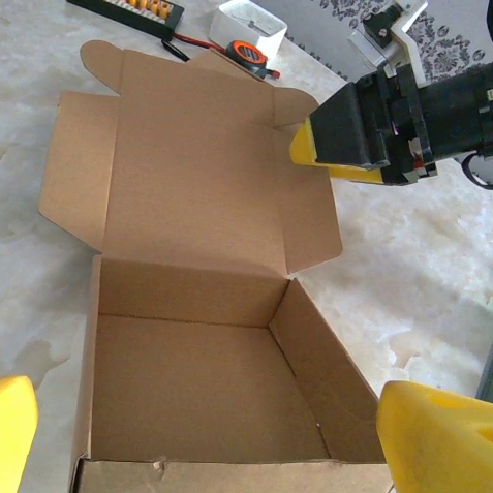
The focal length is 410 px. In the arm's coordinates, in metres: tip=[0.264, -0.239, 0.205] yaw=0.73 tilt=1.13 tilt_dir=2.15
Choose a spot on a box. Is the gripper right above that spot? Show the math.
Box: at (221, 388)
Where the gripper would land: (147, 458)
Gap right in the picture ≈ 0.062 m
Gap up in the picture ≈ 0.064 m
Picture right, in the arm's axes = (cos(yaw), sin(yaw)) = (cos(0.73), sin(0.73)) = (0.745, 0.667)
Picture up, in the arm's axes = (-sin(yaw), cos(yaw)) = (-0.667, 0.745)
Move = gap right × picture right + gap up × picture up = 0.062 × (0.745, 0.667) + 0.064 × (-0.667, 0.745) = (0.004, 0.089) m
Goal = tip + move = (0.264, -0.239) + (0.004, 0.089) = (0.268, -0.150) m
Length of the move = √(0.004² + 0.089²) = 0.089 m
Lined up (within 0.02 m)? 0.089 ≥ 0.02, so no
